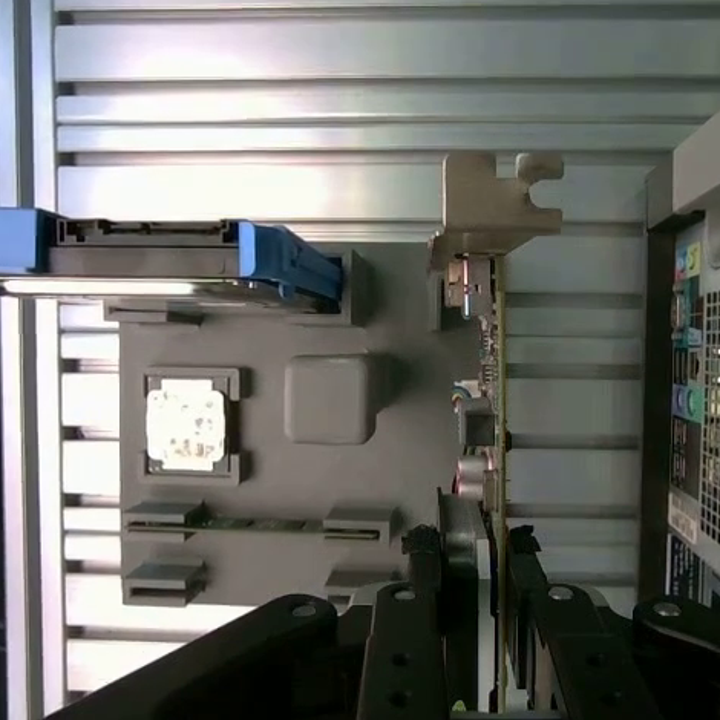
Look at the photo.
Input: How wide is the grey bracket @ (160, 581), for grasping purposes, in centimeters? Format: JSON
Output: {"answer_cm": 2.5}
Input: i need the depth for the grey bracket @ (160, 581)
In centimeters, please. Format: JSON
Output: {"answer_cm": 31.9}
